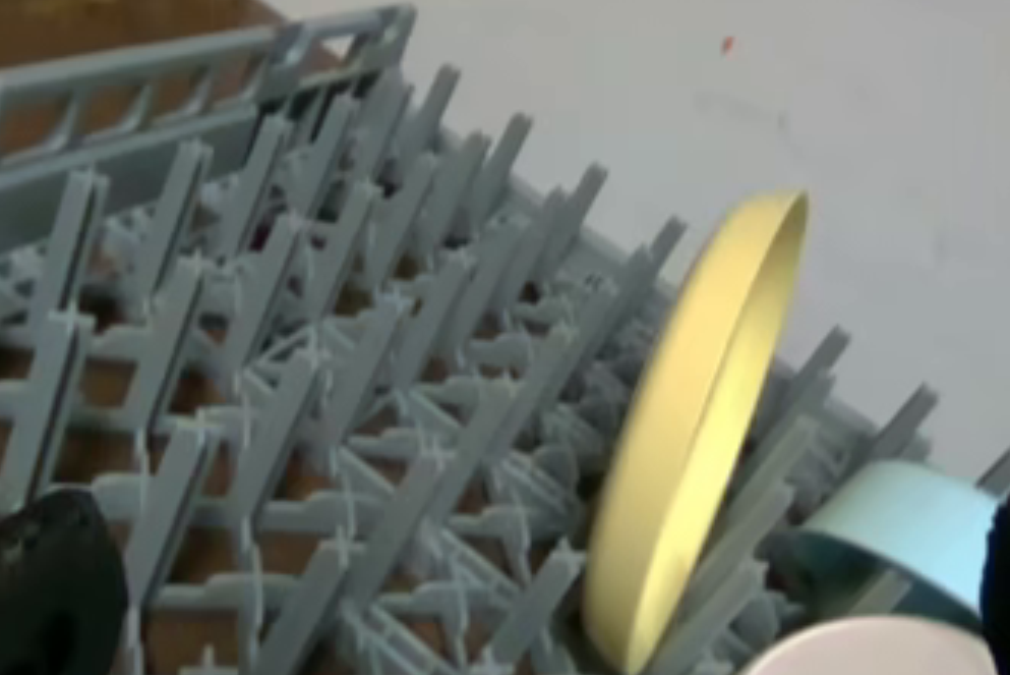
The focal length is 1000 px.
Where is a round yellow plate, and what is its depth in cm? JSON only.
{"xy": [703, 377], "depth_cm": 28.8}
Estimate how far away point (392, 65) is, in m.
0.624
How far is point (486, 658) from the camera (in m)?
0.314
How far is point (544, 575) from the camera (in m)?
0.301
